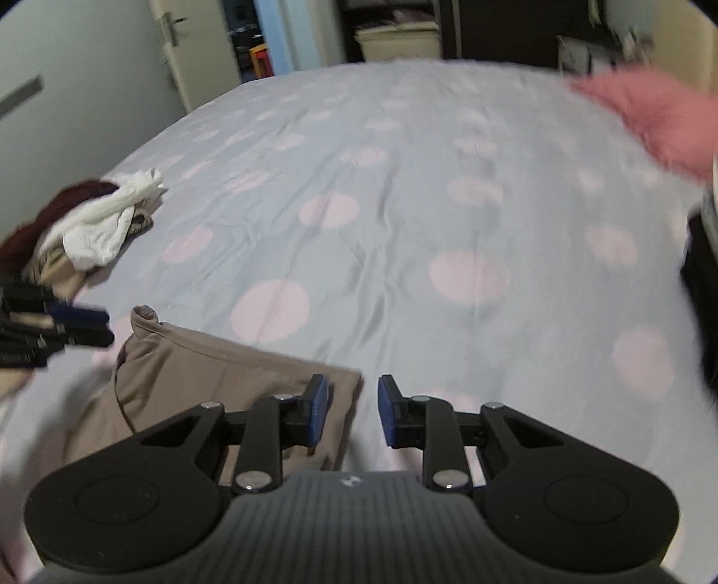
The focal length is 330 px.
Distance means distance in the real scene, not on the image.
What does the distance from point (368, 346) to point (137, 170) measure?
817mm

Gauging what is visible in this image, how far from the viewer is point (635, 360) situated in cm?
20.4

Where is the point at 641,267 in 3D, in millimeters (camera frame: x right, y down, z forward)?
(308, -37, 263)

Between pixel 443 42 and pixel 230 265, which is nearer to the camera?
pixel 230 265

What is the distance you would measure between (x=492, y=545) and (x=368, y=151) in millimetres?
526

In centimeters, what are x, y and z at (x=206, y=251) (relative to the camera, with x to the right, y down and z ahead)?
(-17.5, -6.0, 36.8)

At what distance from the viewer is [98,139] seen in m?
1.217

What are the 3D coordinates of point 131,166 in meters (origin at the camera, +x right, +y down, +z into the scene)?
(-0.637, -0.387, 0.749)

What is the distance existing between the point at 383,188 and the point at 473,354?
25.3 centimetres

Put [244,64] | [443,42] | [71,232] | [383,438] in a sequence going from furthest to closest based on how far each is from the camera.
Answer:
1. [244,64]
2. [443,42]
3. [71,232]
4. [383,438]

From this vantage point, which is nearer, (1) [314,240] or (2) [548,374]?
(2) [548,374]

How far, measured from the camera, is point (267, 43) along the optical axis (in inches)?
102.59

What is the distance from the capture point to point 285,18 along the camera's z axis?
2344 mm

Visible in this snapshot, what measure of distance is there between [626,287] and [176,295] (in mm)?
462

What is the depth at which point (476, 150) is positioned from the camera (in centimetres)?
45.9

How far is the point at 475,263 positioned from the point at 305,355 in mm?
174

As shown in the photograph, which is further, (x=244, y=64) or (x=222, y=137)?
(x=244, y=64)

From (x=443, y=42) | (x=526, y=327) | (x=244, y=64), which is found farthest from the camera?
(x=244, y=64)

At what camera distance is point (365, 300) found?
0.288 metres

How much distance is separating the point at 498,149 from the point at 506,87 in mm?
487

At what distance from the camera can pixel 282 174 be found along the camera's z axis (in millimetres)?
472

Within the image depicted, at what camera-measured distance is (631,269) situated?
26.4cm

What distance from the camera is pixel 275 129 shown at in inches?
25.28
